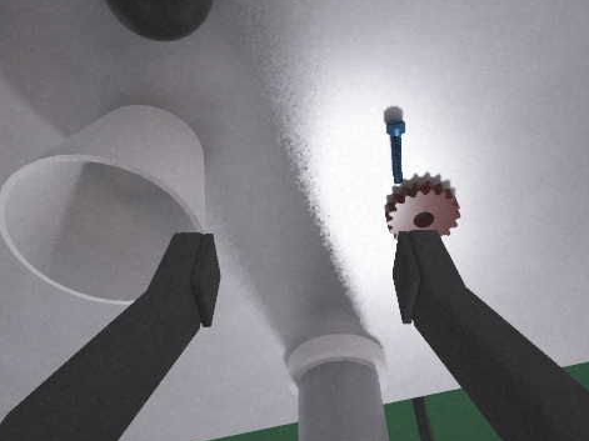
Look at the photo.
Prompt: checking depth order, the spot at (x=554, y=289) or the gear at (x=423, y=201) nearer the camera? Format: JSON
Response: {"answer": "gear at (x=423, y=201)"}

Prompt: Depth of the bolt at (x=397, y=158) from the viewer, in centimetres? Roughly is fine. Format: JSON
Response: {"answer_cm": 25}

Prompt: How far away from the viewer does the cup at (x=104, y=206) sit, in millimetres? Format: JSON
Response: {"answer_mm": 260}

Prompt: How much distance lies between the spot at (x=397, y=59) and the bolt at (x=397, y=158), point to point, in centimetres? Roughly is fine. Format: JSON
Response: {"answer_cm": 6}

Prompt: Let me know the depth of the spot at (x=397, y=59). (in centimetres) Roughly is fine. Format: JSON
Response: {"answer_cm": 23}

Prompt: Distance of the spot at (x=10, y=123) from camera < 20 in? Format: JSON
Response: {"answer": true}

